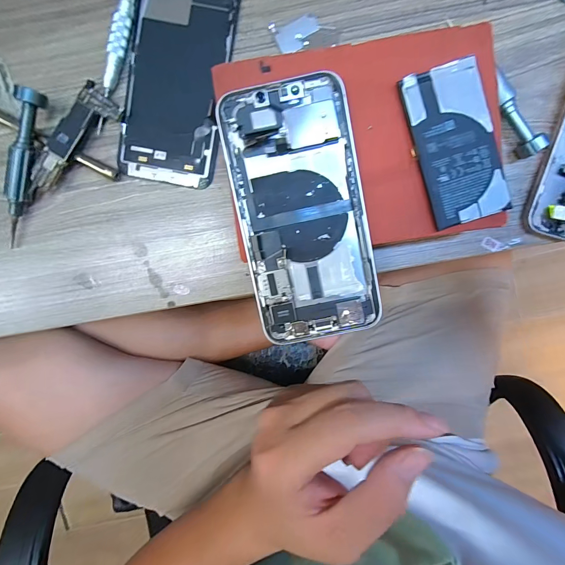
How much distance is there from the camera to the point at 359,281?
0.627 feet

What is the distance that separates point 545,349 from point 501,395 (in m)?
0.773

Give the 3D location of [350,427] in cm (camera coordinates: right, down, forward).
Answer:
(3.5, 7.3, 16.2)

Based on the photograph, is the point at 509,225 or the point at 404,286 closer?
the point at 509,225

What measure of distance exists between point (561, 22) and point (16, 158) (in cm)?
37.4

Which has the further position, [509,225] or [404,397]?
[404,397]

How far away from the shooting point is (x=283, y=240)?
189mm

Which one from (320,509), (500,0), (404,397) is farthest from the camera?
(404,397)

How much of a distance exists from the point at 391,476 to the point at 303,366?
372 mm

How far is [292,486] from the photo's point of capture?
16.4 cm

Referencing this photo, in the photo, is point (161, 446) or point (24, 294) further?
point (161, 446)

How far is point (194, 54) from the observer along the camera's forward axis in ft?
0.703

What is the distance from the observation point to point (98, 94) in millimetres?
211

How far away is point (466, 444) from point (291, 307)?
34.8 cm

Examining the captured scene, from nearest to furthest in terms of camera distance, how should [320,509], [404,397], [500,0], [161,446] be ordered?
[320,509]
[500,0]
[161,446]
[404,397]

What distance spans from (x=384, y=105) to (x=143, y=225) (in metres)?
0.178

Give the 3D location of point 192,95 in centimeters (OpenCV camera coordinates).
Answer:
(-6.2, -13.0, 21.7)

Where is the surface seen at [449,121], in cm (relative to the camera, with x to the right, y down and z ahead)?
(9.4, -9.1, 17.3)

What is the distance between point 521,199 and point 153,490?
0.470 metres

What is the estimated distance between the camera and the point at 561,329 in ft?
3.025

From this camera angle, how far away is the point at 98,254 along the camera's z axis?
0.235 m

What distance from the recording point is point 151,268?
0.234 metres

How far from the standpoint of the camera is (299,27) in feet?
0.688
